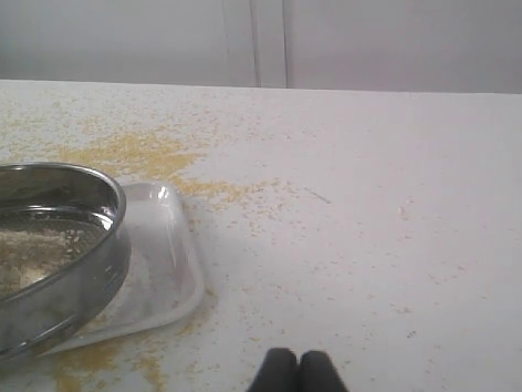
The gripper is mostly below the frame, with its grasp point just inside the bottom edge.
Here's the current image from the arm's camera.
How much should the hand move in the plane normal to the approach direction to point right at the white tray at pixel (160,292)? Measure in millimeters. Left: 95 millimeters / down: 97 millimeters.
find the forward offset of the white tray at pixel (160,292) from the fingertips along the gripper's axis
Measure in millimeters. Approximately 253 millimeters.
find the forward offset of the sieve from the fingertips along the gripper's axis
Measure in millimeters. Approximately 309 millimeters.
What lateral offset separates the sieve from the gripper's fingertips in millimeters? Left: 202 millimeters.
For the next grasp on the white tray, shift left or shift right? Left.
